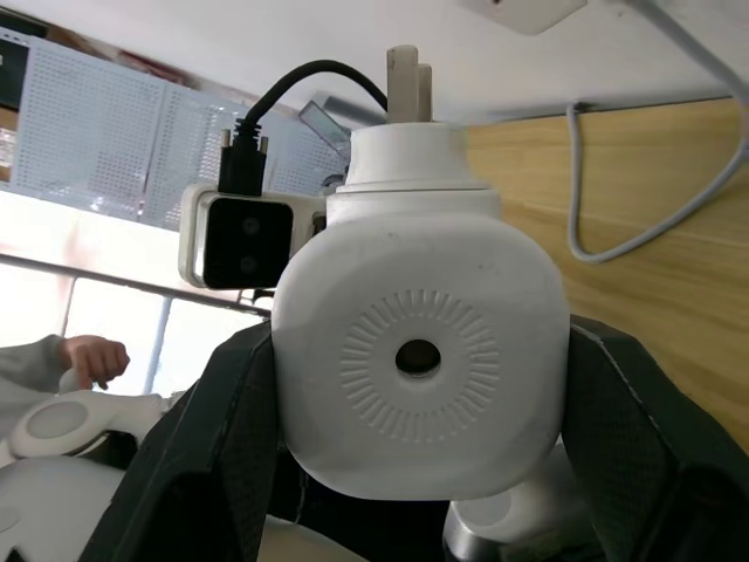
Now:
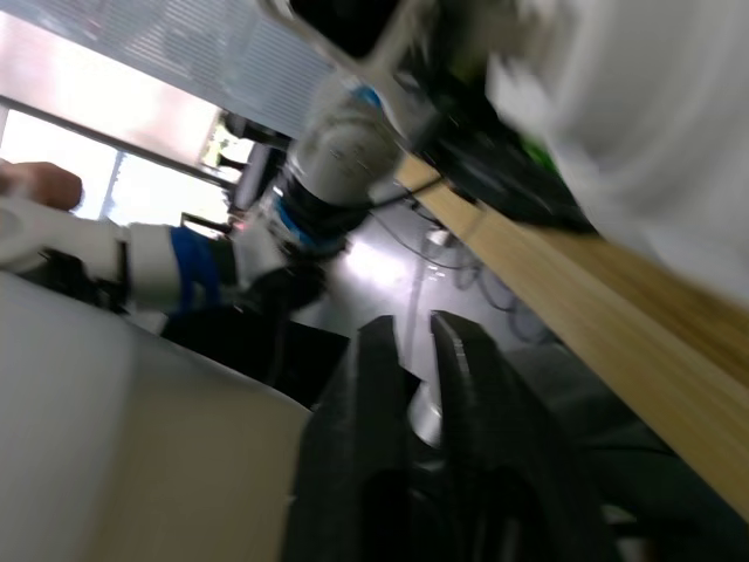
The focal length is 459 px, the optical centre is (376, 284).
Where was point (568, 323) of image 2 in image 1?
hidden
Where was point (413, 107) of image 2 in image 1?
moved
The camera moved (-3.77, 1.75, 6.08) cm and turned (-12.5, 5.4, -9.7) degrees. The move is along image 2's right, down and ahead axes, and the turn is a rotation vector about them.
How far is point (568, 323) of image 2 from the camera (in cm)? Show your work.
In image 1: hidden, so can't triangulate
Depth by eye ≈ 36.1 cm
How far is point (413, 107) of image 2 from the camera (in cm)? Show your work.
In image 1: it moved, so can't triangulate
Depth by eye ≈ 14.6 cm
